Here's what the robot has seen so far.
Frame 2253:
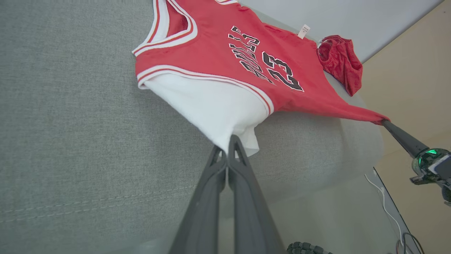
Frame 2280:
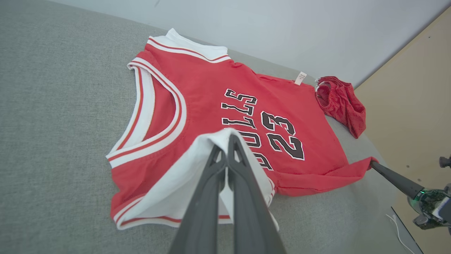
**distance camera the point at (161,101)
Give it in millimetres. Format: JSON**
{"value_mm": 216}

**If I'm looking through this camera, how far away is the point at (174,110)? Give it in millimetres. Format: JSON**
{"value_mm": 221}

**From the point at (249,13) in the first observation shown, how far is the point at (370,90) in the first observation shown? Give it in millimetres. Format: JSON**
{"value_mm": 1115}

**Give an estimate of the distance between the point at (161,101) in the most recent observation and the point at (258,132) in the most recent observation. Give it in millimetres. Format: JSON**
{"value_mm": 149}

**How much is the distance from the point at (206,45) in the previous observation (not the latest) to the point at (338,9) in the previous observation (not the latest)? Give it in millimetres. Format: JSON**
{"value_mm": 800}

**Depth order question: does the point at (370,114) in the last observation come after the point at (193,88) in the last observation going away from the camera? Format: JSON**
{"value": true}

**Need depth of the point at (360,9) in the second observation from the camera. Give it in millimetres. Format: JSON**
{"value_mm": 629}

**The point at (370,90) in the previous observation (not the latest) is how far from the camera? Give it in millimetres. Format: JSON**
{"value_mm": 1049}

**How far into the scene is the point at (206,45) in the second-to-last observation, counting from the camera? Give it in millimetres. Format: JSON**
{"value_mm": 231}

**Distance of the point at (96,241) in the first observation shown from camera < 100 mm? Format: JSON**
{"value": false}

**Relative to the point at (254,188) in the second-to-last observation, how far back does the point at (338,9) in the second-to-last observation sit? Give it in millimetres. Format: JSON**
{"value_mm": 626}

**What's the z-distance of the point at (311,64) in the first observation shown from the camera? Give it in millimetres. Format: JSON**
{"value_mm": 412}

